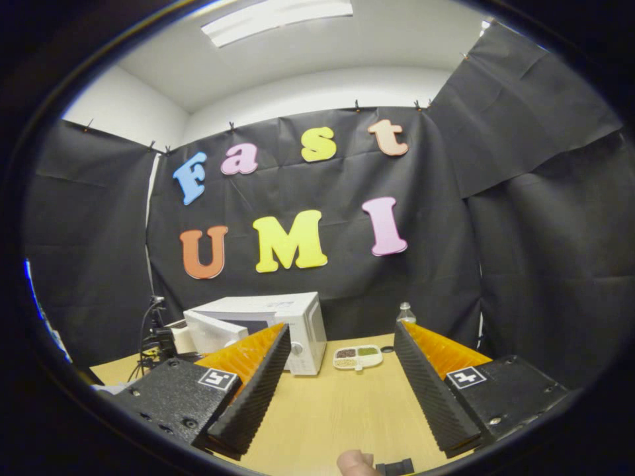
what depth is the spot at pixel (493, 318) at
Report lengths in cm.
Approx. 61.0 cm.
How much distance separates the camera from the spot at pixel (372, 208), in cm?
Approx. 85.8 cm.
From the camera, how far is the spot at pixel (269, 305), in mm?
Approx. 633 mm.
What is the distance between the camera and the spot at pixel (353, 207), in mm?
Approx. 883 mm.
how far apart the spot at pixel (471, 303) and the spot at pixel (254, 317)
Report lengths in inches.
Approx. 35.5 in.
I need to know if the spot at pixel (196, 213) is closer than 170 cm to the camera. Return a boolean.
True
